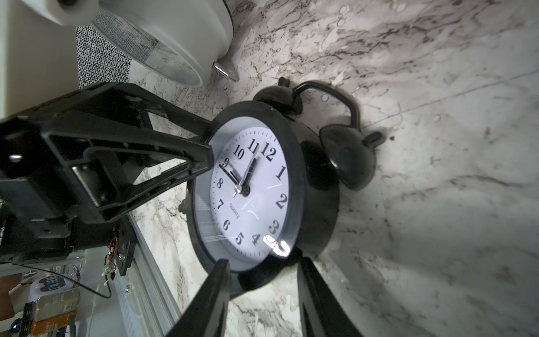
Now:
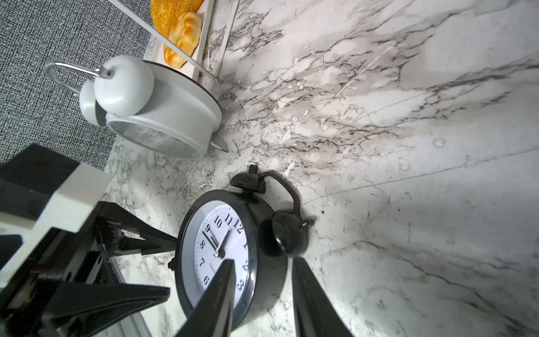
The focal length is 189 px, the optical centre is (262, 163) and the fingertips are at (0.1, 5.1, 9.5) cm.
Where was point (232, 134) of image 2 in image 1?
[250, 55]
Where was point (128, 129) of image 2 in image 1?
[116, 32]
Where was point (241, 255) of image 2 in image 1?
[273, 189]
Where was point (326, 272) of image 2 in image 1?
[395, 225]
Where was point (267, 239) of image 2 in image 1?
[310, 166]
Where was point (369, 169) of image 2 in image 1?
[494, 55]
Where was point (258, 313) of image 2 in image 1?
[292, 269]
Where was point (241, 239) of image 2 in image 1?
[274, 167]
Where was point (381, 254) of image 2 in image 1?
[512, 195]
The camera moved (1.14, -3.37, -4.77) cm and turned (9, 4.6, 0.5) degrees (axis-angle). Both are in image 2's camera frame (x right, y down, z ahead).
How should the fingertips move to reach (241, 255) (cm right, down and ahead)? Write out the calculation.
In image 1: (273, 189)
Lens distortion: small, but non-square pixels can throw off triangulation
Depth by eye ≈ 15.4 cm
Right of the camera ≈ -1.8 cm
Down from the camera ≈ 7.0 cm
Offset = (right, down, depth) - fingertips = (-1.8, 7.0, 15.4) - (0.1, 5.1, 9.5) = (-1.9, 1.9, 5.9) cm
Would the fingertips close on that exact spot? no
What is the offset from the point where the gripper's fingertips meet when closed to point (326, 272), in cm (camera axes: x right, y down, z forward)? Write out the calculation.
In image 1: (395, 225)
Lens distortion: small
Corrected for the turn = (395, 225) rotated by (-9, -4.6, -0.5) degrees = (382, 254)
Shift in x = 382 - 326 = 56 px
Pixels from centre = 382 - 262 = 120 px
Depth = (focal length · move right - pixels from centre · move ahead) / shift = (189 · 1.14 - 120 · (-4.77)) / 56 = (215.46 - (-572.4)) / 56 = 787.86 / 56 = 14.1 cm
Right of the camera ≈ 4.8 cm
Down from the camera ≈ 7.6 cm
Offset = (right, down, depth) - fingertips = (4.8, 7.6, 14.1) - (0.1, 5.1, 9.5) = (4.7, 2.5, 4.6) cm
Would the fingertips close on that exact spot? no
